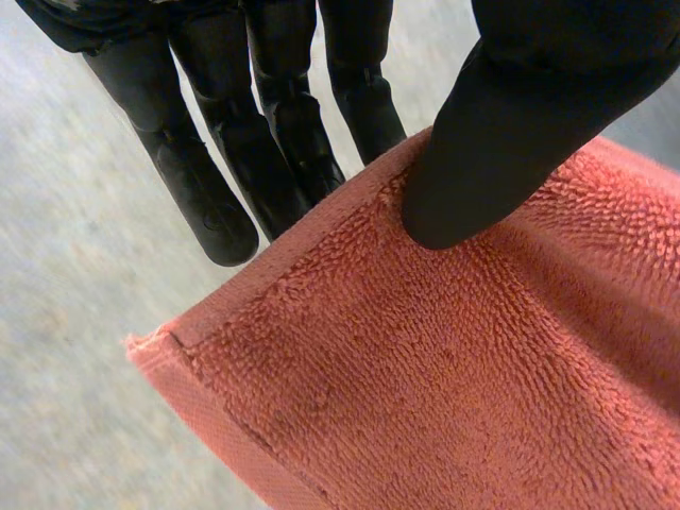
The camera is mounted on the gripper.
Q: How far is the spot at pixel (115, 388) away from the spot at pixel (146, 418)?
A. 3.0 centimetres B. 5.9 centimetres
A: B
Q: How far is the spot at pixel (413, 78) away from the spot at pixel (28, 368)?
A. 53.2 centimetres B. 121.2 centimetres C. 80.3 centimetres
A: C
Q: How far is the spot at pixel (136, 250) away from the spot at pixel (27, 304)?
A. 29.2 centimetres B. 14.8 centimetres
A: B
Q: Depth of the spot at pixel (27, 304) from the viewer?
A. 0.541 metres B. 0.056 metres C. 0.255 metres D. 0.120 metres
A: A
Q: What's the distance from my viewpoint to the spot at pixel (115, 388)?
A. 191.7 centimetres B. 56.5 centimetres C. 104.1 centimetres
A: B
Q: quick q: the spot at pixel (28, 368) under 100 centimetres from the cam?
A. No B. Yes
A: B
